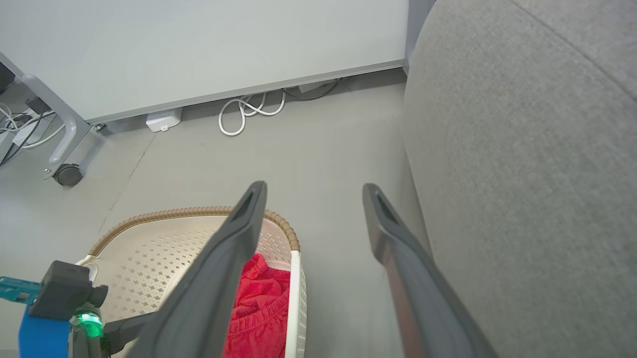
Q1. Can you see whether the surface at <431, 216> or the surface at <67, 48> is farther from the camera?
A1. The surface at <67, 48>.

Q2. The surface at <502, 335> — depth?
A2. ~13.8 centimetres.

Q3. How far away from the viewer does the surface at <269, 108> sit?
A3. ~68.6 centimetres.

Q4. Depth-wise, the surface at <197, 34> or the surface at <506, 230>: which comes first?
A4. The surface at <506, 230>.

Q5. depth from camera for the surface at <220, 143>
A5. ~63.7 centimetres.

